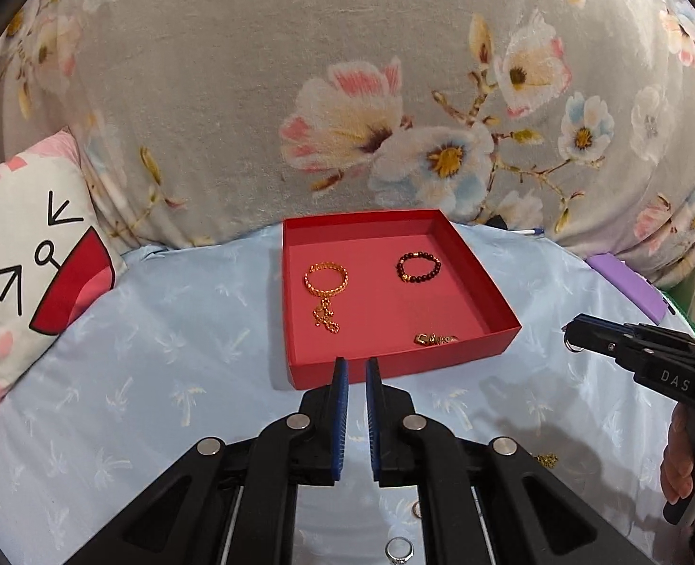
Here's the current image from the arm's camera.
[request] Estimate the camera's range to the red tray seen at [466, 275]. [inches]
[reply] 14.9
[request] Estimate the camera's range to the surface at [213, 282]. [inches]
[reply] 14.8
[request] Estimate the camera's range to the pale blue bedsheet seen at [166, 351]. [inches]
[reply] 11.2
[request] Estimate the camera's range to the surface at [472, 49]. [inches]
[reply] 11.5
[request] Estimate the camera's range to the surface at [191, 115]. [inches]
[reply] 12.8
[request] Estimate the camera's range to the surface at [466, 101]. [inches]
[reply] 14.0
